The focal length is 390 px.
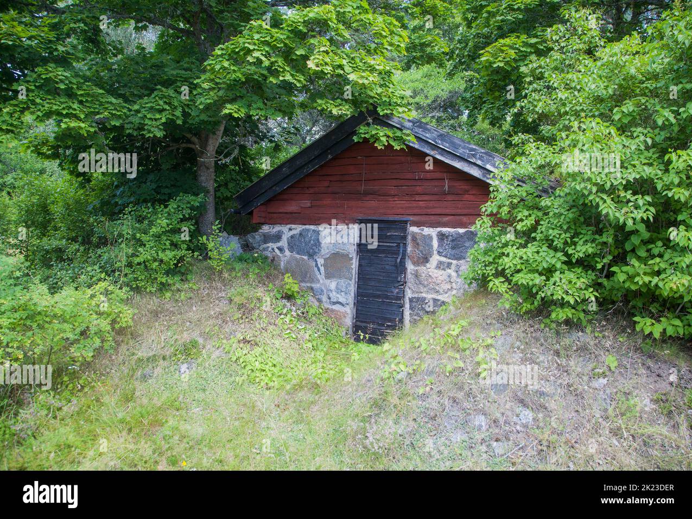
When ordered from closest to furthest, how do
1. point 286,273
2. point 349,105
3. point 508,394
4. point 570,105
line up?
point 508,394 < point 570,105 < point 349,105 < point 286,273

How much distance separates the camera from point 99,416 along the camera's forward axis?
13.7 feet

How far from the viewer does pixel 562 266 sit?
169 inches

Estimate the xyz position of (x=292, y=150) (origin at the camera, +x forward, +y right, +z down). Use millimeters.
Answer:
(14373, -1991, -4059)

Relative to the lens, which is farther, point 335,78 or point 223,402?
point 335,78

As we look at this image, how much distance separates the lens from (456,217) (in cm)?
621

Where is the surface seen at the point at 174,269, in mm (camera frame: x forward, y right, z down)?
(6825, -3015, 167)

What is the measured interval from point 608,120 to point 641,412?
11.1ft

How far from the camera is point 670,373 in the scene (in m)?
3.94

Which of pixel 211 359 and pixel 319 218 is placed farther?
pixel 319 218

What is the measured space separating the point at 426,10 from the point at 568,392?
304 inches

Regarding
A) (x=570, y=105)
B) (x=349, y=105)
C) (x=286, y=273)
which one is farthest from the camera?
(x=286, y=273)

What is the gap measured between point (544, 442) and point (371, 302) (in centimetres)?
373

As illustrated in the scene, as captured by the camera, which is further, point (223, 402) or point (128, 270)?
point (128, 270)

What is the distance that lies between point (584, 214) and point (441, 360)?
2.38m

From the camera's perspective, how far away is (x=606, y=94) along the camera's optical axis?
178 inches

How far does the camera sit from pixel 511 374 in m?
4.20

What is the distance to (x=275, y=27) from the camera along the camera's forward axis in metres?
6.43

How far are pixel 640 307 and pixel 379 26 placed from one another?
5.11m

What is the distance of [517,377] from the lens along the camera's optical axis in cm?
417

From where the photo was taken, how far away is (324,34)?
6.14 metres

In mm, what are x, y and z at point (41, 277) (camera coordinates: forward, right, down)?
(6537, -5117, 297)

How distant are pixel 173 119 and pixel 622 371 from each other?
6.95 metres
